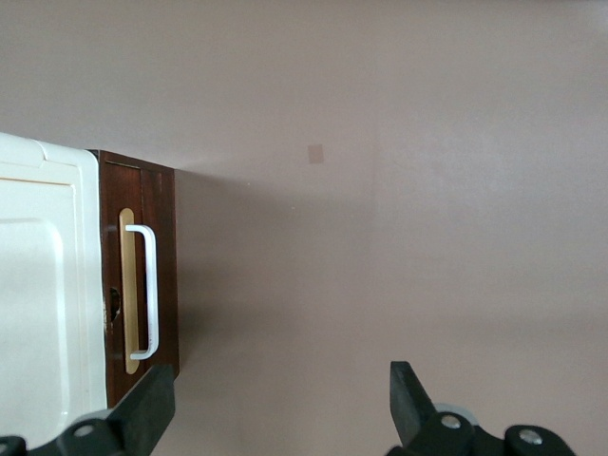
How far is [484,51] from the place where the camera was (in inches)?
22.29

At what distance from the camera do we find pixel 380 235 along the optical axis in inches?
23.56

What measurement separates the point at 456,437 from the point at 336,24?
604mm

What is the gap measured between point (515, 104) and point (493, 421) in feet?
1.72

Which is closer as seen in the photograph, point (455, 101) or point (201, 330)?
point (455, 101)

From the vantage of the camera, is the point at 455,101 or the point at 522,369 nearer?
the point at 455,101

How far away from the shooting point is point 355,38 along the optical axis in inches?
22.43

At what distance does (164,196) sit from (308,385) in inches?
15.35

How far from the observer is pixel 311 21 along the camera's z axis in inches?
22.41

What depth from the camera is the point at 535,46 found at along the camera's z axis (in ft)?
1.85

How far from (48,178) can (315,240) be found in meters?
0.37

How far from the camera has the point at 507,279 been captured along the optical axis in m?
0.60

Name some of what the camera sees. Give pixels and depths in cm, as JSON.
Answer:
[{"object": "handle", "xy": [149, 291], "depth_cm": 45.7}]

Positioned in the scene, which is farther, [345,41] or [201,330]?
[201,330]

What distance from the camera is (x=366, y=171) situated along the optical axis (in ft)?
1.93

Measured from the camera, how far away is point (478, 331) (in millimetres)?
610

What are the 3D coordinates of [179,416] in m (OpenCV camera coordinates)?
(-0.223, 0.321, 0.640)

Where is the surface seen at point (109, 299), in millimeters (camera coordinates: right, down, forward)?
(-225, 76, 419)
